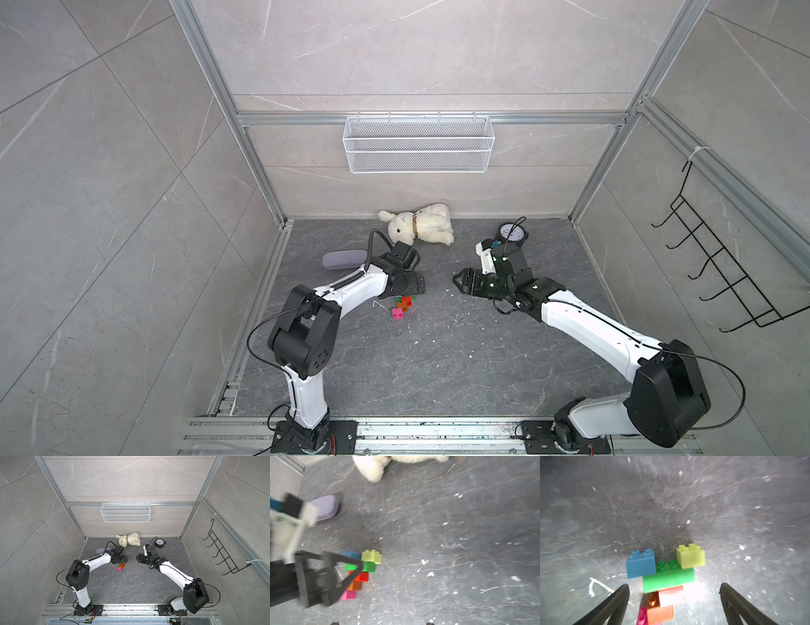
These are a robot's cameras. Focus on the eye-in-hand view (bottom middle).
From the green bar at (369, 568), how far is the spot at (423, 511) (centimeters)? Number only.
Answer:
15.5
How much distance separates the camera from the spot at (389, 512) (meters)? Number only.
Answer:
0.322
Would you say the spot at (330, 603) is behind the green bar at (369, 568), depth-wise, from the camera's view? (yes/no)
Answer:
no
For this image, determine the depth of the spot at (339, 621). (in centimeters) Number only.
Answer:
29.1
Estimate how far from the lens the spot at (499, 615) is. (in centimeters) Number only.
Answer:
20.4
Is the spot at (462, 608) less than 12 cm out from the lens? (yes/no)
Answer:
no
